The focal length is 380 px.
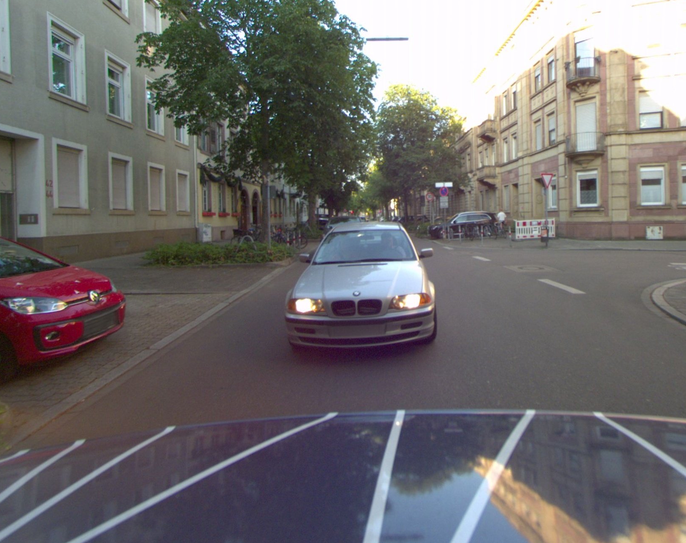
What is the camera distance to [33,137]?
1185 cm

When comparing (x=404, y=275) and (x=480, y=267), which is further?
(x=480, y=267)

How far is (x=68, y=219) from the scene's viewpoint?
13.4 metres

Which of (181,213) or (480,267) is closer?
(480,267)

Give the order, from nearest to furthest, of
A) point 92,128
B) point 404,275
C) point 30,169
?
1. point 404,275
2. point 30,169
3. point 92,128

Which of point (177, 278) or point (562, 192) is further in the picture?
point (562, 192)

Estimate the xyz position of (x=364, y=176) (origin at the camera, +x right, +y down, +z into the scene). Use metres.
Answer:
(2.98, -11.60, 45.76)

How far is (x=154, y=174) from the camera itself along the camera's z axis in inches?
721

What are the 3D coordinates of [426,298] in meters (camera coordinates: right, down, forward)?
(0.99, 0.30, 4.36)

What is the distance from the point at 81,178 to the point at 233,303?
9190mm

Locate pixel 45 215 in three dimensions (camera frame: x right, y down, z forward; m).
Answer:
(-8.39, -1.75, 12.51)

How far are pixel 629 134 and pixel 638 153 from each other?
1.01 meters

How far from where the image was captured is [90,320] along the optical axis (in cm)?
490

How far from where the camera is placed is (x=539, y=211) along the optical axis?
2210 cm

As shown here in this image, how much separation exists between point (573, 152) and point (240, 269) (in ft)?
53.6

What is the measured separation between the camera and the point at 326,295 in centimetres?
446

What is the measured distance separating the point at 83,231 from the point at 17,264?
9.82 metres

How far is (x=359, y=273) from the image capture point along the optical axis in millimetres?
5055

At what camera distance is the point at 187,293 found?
31.1ft

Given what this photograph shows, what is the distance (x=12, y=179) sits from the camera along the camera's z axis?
12086mm

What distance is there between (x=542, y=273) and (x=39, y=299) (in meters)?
9.95

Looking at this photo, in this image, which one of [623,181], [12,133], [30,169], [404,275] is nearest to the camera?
[404,275]

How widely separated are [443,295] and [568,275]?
4255 mm
